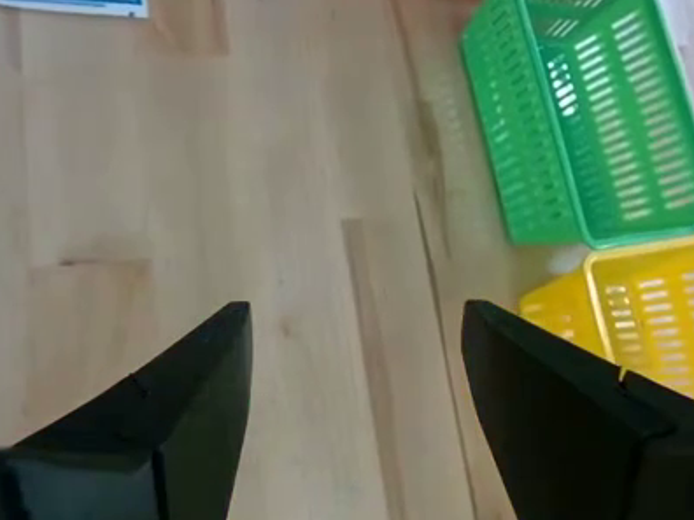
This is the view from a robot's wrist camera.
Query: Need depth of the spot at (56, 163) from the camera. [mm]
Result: The depth is 213 mm.
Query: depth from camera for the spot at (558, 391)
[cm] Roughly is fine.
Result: I'd estimate 8 cm.
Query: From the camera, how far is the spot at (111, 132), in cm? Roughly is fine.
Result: 22 cm, roughly.
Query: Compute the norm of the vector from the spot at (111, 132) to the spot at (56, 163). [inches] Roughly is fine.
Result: Roughly 1 in.
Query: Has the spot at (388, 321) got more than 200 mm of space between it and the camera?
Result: yes
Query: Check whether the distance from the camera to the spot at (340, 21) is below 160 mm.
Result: no
